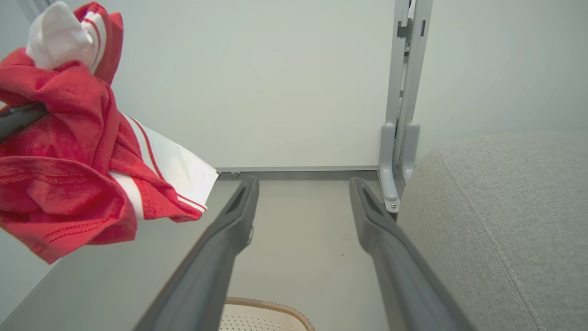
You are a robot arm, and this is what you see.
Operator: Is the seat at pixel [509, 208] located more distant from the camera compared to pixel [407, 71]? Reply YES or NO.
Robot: NO.
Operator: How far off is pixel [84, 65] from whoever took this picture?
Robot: 168 mm.
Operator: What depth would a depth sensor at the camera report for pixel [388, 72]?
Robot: 609 mm.
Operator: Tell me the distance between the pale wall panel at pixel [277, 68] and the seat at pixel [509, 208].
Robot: 593 mm.
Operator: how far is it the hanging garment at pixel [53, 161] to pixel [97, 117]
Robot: 42 mm.
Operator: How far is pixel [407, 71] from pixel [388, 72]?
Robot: 49 mm.
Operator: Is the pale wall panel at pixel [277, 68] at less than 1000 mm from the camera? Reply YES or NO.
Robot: YES.
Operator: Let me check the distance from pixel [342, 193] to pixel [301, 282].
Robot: 337 mm.
